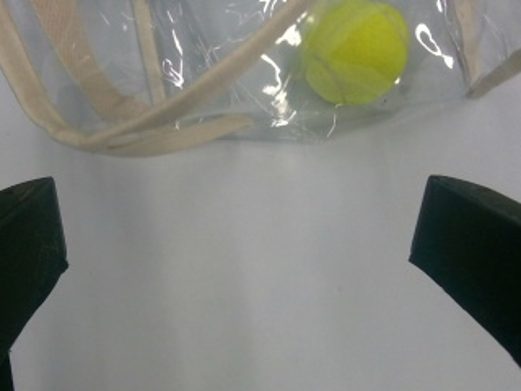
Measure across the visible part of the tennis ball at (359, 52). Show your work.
Real size ≈ 7.4 cm
Edge pixels: (302, 52), (407, 52)
Size in the image = 407 − 302 = 105 px
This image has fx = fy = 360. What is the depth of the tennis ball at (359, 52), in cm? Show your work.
Distance from the camera = focal length × real size ÷ size in the image = 360 × 7.4 ÷ 105 = 25.4 cm
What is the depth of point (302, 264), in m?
0.262
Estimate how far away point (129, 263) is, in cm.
26.4
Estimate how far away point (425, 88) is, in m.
0.269
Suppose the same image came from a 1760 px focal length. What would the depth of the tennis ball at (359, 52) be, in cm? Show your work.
Distance from the camera = focal length × real size ÷ size in the image = 1760 × 7.4 ÷ 105 = 124.0 cm
